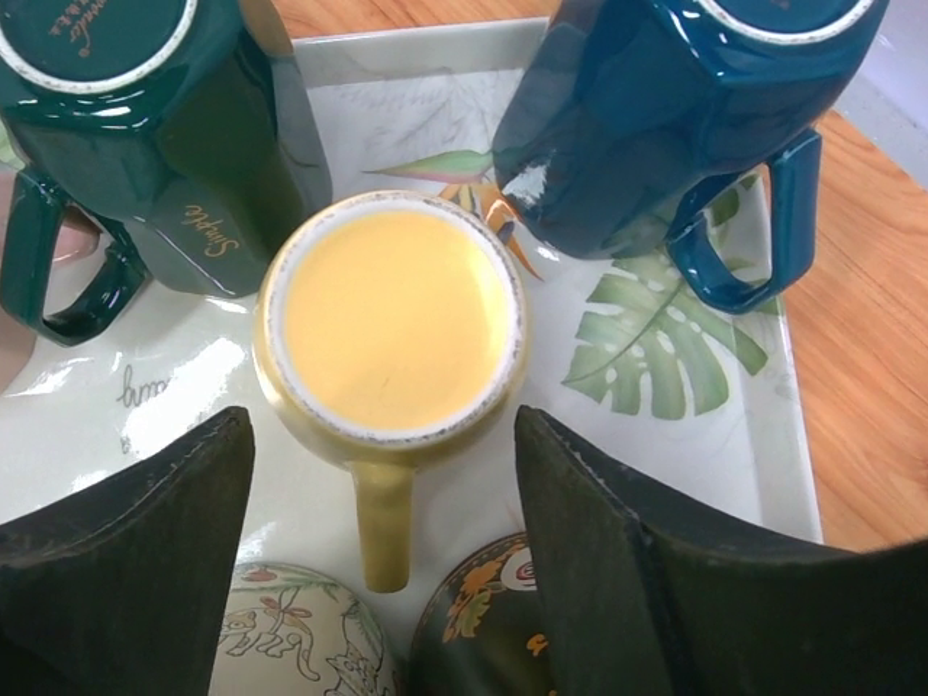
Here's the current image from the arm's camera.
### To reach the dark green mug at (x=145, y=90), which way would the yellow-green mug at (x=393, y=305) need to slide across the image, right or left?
left

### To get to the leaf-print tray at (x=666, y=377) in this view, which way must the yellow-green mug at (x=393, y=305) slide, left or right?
right

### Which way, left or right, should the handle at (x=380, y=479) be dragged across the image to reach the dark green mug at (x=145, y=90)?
left

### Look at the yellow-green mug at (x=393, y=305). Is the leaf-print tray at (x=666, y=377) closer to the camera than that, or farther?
farther

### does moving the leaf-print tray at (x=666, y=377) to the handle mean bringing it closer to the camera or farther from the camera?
closer

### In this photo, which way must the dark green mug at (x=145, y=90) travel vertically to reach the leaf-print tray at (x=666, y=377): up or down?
down

